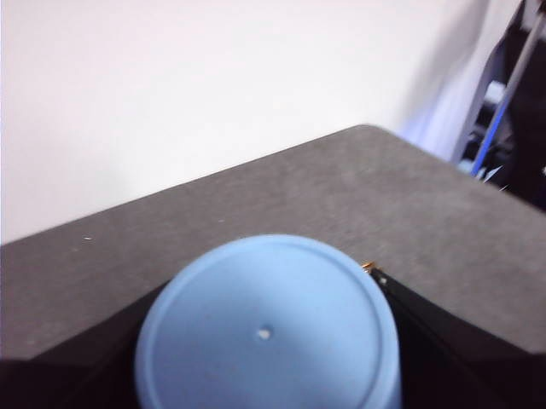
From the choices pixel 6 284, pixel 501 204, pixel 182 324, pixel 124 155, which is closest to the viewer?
pixel 182 324

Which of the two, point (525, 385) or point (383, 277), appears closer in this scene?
point (525, 385)

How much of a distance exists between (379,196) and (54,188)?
584mm

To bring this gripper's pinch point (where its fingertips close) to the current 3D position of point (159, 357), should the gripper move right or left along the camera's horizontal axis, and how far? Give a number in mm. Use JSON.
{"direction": "left", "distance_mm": 26}

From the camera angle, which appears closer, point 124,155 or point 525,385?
point 525,385

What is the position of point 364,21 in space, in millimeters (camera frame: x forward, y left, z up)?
(830, -182, 392)

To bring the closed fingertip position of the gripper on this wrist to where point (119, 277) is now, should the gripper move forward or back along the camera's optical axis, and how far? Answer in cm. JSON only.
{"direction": "forward", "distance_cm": 45.5}

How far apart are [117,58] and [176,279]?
565mm

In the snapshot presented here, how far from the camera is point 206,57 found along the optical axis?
0.652 metres

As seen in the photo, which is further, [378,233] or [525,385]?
[378,233]

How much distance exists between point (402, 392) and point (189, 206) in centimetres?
65.4

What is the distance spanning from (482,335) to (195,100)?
66.3 centimetres

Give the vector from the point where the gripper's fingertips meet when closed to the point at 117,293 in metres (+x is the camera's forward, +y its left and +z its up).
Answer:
(0.431, 0.234, -0.102)

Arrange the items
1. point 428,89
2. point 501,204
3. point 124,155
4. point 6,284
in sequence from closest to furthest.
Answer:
point 6,284, point 124,155, point 501,204, point 428,89

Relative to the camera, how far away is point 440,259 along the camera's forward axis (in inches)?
25.83

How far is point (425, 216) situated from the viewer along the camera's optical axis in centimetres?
74.4

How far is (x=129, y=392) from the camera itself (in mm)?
89

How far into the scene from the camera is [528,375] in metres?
0.061

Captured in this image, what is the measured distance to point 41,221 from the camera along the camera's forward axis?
63.4cm

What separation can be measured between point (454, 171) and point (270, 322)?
0.885 metres

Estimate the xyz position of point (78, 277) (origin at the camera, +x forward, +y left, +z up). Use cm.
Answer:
(58.3, 30.0, -10.9)

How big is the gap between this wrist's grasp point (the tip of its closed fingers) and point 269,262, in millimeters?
37

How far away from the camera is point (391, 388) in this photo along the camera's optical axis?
0.077 m

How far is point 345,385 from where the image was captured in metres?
0.079

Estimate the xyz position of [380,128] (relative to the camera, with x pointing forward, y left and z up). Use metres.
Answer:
(1.021, -0.267, 0.203)

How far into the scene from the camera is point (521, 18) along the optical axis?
1.158m

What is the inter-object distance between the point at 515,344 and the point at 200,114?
0.614m
